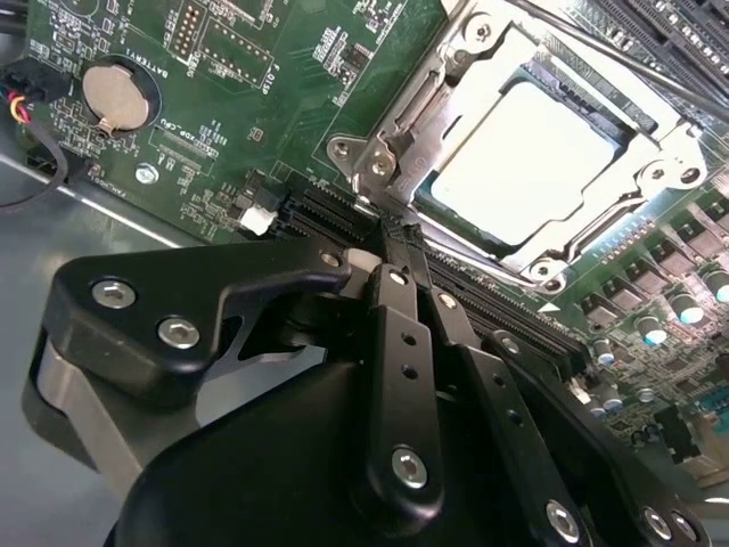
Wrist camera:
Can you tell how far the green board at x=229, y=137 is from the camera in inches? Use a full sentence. Relative to the camera, the green board at x=229, y=137 sits at a depth of 5.8 inches.
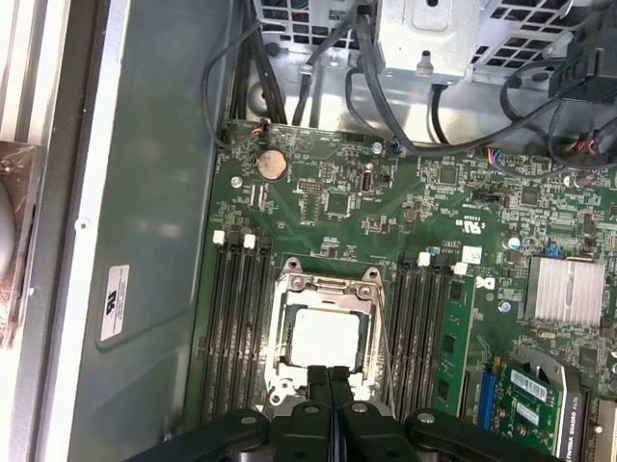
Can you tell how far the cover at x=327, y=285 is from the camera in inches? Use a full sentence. Relative to the camera, the cover at x=327, y=285 sits at a depth of 10.2 inches.
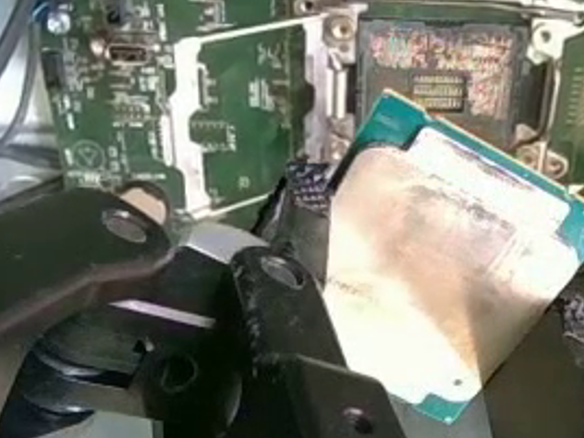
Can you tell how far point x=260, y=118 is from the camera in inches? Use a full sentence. Relative to the camera, point x=260, y=118 sits at a depth of 13.0 inches.
